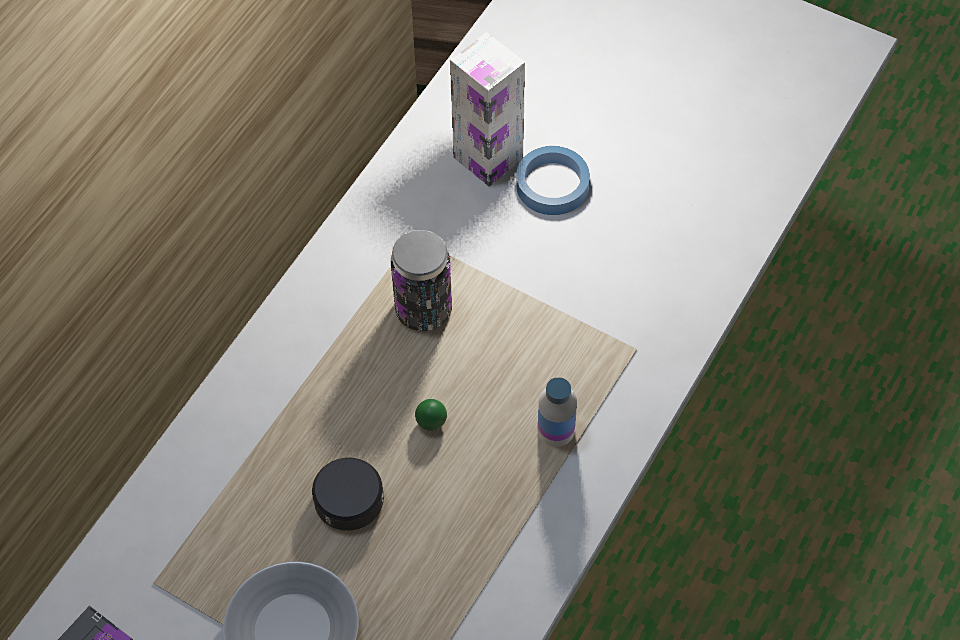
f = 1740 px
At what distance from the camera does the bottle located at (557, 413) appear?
approximately 2.09 m
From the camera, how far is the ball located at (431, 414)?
approximately 2.14 m
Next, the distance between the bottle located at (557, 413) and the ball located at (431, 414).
approximately 0.16 m
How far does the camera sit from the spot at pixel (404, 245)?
approximately 2.15 m
